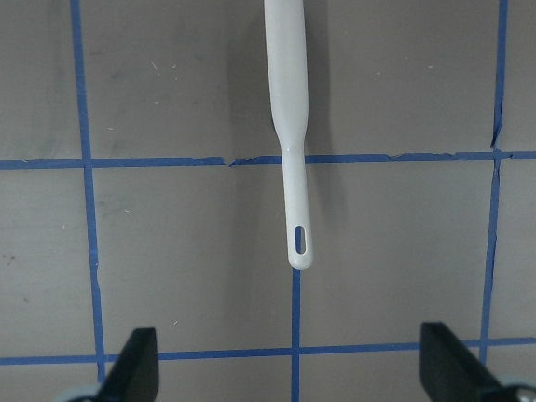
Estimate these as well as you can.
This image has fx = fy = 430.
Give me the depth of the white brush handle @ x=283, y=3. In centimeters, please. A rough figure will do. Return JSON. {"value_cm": 42}
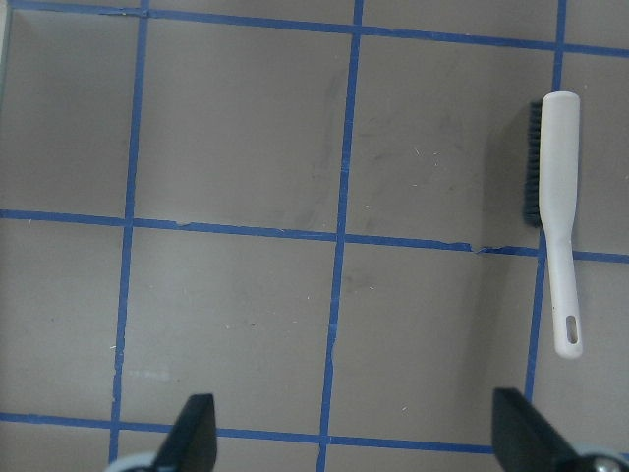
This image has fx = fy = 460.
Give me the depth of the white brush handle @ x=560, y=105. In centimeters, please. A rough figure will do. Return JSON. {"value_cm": 47}
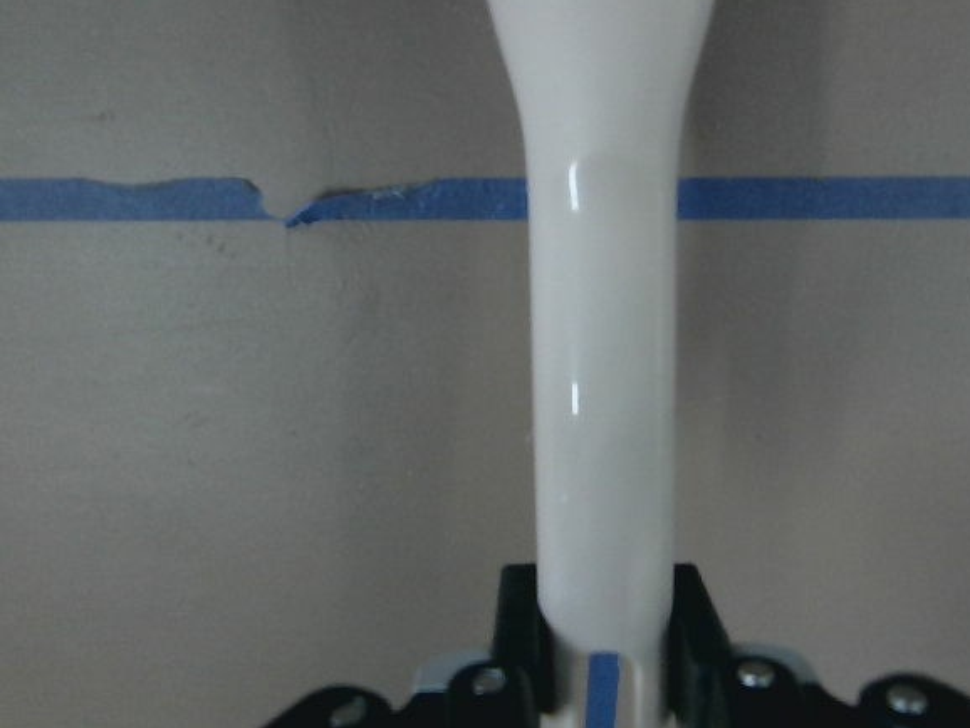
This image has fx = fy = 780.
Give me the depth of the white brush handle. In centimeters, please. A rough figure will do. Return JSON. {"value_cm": 11}
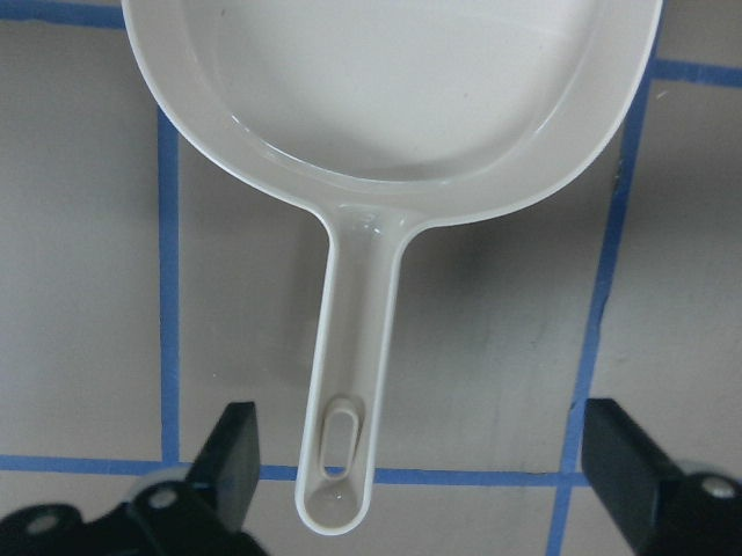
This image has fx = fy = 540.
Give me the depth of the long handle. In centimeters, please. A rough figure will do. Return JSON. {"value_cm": 26}
